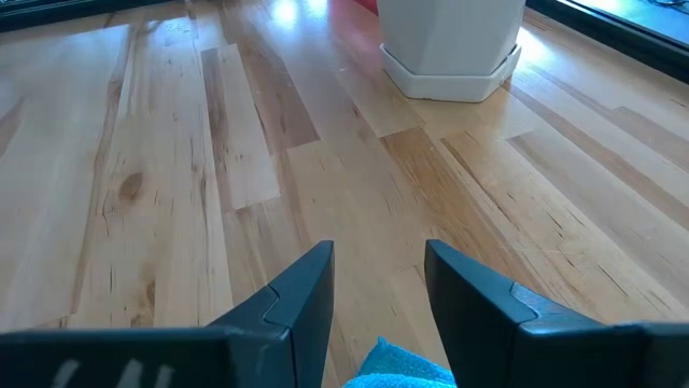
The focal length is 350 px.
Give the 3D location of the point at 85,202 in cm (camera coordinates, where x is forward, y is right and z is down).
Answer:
(26.0, -20.0, 0.4)

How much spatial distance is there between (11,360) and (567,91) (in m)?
0.373

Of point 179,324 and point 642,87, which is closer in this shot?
point 179,324

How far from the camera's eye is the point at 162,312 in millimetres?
195

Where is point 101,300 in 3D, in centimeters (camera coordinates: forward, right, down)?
(20.3, -14.6, 6.1)

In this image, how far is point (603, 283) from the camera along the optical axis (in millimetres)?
186

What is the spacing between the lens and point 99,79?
39.4 cm

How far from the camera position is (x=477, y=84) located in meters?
0.294

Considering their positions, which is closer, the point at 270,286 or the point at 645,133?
the point at 270,286

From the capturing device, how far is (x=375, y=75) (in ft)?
1.150

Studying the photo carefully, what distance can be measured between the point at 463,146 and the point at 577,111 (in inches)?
4.23

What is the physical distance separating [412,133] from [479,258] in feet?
0.401

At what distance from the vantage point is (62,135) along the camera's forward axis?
0.323 m

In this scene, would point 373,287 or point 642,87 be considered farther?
point 642,87

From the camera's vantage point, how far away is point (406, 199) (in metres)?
0.238

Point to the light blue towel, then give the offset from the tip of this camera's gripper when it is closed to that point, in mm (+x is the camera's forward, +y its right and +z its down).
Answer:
(397,370), offset (43, 10, 58)

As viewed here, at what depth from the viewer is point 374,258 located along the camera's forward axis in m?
0.209

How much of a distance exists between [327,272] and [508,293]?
41 millimetres
